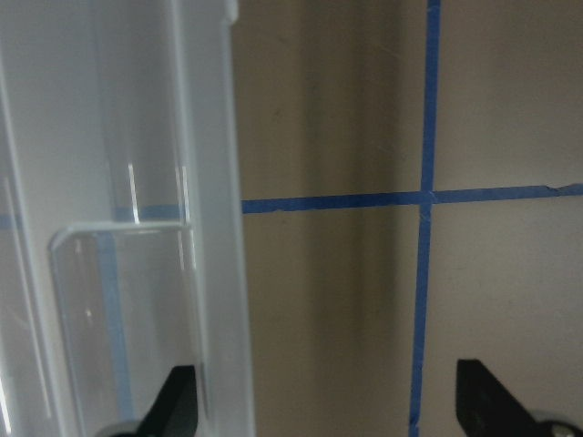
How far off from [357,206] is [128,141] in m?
0.167

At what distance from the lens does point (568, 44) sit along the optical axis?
314 millimetres

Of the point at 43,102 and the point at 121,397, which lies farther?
the point at 121,397

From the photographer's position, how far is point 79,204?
288 millimetres

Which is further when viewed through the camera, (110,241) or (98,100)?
(110,241)

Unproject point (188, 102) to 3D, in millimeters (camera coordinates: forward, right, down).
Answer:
(285, -71, -78)

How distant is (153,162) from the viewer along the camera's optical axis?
0.290 metres

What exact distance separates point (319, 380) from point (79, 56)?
11.51 inches

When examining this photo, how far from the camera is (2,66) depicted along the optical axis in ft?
0.864

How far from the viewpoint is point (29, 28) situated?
10.29 inches

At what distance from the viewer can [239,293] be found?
31.9 centimetres

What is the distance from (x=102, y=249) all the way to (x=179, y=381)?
195 mm

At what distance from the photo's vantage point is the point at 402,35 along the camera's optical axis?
29.6 centimetres

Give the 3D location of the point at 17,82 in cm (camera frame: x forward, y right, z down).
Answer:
(26.7, -17.5, -8.6)

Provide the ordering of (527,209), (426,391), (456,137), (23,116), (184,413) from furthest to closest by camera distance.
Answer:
(426,391) → (527,209) → (456,137) → (23,116) → (184,413)

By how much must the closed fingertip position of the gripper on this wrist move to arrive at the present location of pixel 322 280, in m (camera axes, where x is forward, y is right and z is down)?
(0.167, 0.011, -0.010)

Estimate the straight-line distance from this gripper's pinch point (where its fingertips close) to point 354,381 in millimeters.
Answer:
209

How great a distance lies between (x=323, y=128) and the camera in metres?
0.302

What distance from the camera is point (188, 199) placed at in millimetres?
298

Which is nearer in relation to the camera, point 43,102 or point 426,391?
point 43,102

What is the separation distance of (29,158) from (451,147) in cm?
29.5

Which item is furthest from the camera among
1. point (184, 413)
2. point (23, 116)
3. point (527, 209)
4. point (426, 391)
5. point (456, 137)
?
point (426, 391)

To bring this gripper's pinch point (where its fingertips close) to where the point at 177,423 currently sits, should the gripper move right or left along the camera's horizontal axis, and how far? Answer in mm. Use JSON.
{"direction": "left", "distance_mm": 45}

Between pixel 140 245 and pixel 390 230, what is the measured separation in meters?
0.185

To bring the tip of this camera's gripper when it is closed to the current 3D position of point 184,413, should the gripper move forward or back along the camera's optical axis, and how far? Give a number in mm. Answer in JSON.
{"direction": "back", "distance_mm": 32}

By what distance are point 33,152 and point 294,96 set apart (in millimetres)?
177

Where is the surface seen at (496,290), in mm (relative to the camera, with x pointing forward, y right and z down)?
(350, 168, 60)
